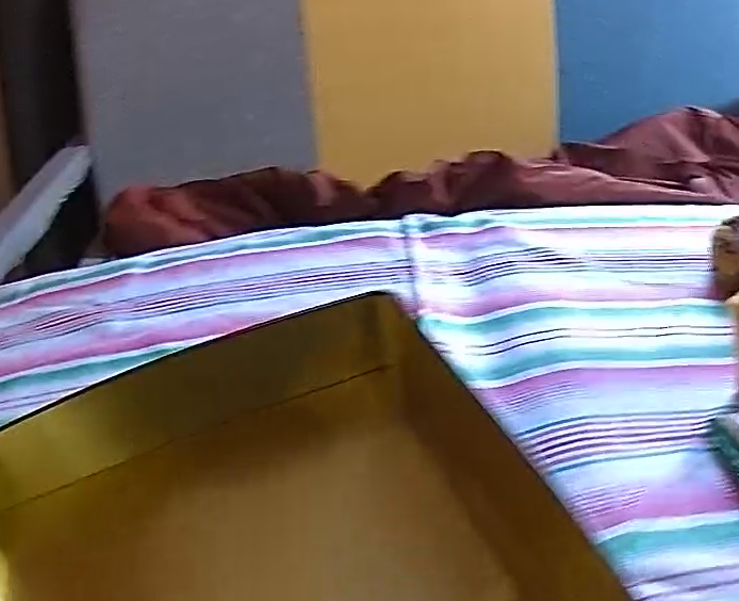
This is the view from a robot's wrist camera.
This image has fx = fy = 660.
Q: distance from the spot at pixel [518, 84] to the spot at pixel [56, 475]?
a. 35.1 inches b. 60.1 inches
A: a. 35.1 inches
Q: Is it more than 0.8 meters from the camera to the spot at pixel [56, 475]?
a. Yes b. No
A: b. No
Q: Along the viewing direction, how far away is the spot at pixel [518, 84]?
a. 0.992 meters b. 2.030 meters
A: a. 0.992 meters
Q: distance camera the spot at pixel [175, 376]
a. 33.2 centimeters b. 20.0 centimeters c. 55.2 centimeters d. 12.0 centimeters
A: a. 33.2 centimeters
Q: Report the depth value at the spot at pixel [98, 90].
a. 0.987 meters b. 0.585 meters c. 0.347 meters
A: a. 0.987 meters
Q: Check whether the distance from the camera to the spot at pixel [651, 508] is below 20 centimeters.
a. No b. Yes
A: a. No
